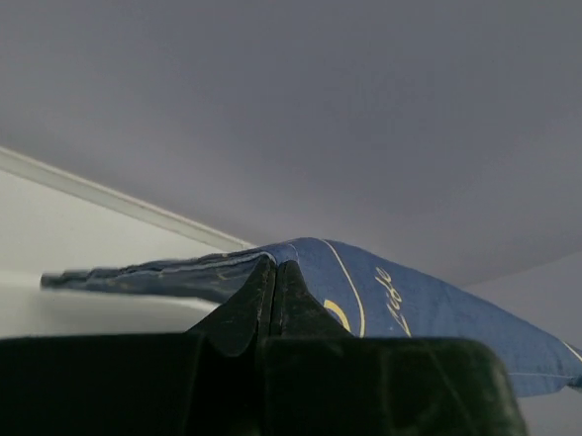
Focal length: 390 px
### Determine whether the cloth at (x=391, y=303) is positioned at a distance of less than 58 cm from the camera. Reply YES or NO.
YES

